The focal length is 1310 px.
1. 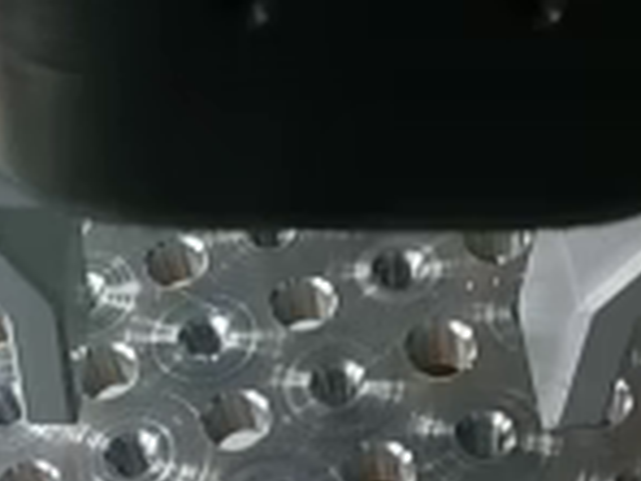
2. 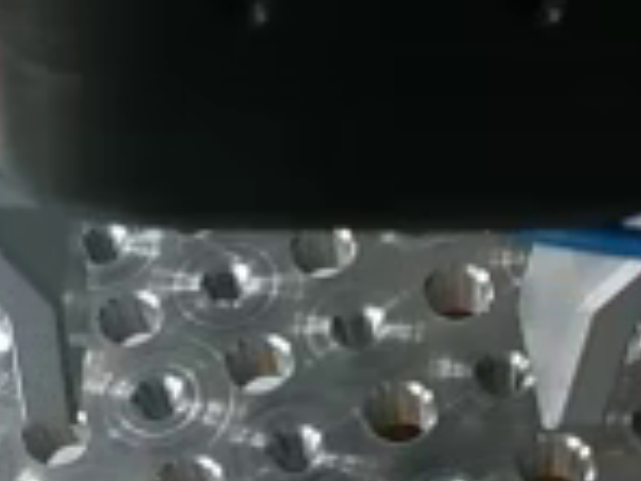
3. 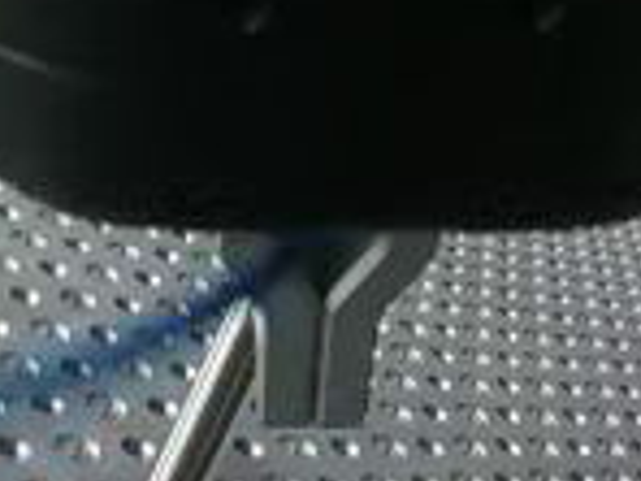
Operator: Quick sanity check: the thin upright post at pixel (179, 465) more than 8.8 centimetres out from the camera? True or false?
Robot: true
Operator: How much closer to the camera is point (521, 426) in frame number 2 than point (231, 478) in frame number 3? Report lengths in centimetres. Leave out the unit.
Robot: 9.4
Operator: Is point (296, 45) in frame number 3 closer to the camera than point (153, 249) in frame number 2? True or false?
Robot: true
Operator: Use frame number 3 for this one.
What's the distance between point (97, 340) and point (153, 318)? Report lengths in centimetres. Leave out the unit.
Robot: 2.5
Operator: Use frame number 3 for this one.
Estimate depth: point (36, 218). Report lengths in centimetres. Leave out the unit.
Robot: 33.5
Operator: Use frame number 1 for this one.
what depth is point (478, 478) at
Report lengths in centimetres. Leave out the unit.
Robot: 16.2
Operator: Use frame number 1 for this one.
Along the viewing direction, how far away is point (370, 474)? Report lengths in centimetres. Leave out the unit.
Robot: 16.6
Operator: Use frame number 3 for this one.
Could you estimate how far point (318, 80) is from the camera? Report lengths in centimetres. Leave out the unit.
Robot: 8.3
